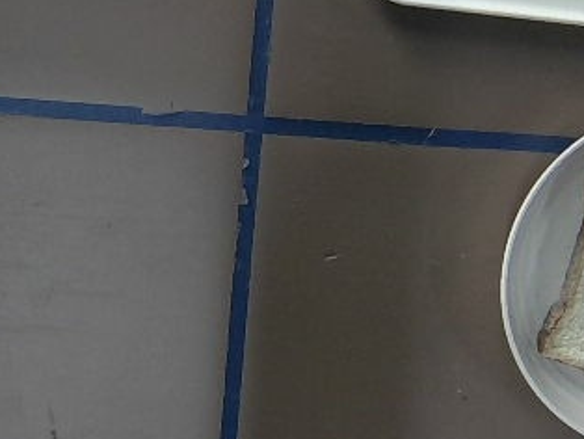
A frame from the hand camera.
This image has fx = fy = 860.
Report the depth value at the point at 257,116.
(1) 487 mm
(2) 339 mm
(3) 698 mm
(1)
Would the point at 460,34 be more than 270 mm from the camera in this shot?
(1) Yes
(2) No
(1)
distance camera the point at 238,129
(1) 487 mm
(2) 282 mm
(1)
